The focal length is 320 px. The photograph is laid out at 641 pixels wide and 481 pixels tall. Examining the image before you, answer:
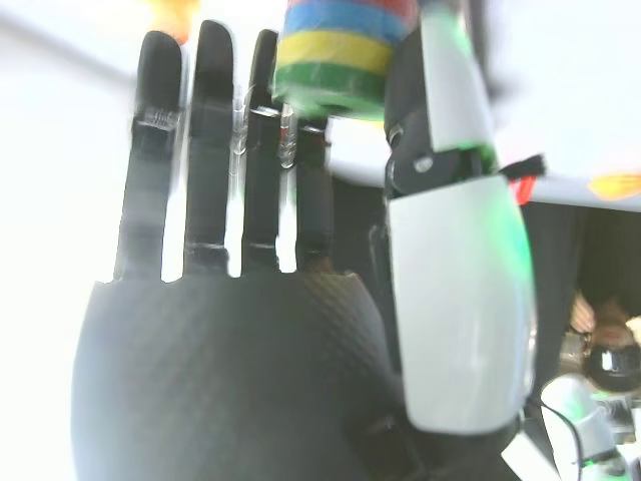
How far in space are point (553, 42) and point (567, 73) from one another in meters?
0.03

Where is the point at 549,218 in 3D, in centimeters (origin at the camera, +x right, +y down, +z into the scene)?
(54.2, -7.4, 74.4)

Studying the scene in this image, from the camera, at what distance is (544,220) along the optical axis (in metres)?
0.74

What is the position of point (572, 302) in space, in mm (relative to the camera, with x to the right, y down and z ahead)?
(614, 130, 759)

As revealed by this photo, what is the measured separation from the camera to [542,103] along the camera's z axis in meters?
0.20

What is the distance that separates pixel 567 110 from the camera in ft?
0.67

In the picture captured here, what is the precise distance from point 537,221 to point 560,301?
8.01 inches

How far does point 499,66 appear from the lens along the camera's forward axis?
0.16 meters

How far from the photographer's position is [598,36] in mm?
127

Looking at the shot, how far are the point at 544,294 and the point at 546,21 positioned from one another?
79.4 cm

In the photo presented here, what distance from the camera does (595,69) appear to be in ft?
0.49

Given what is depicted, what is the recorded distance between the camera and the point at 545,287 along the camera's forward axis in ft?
2.46

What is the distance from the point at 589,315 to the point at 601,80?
85.3 centimetres

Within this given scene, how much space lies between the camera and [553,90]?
179mm

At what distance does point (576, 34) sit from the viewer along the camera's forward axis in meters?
0.13

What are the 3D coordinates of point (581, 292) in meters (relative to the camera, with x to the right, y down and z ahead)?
(0.661, 0.109, 0.786)
